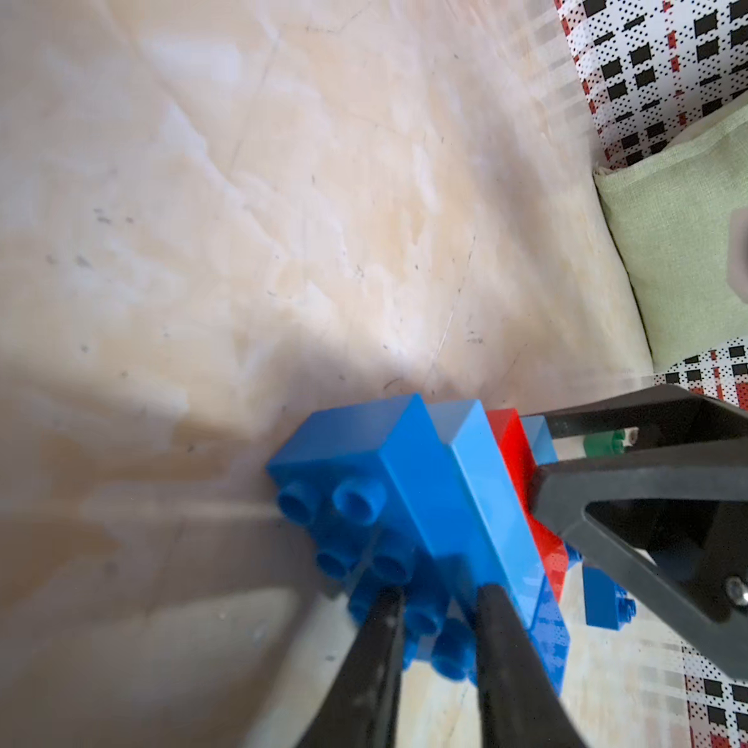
Operator: how do i move the hand so it points straight at the blue brick at (611, 609), left/right and up/down
Robot: right 0.104 metres, down 0.143 metres
Operator: Along the gripper's pointing direction, would the blue brick at (611, 609) lie beyond a 0.2 metres advance?
Robot: nope
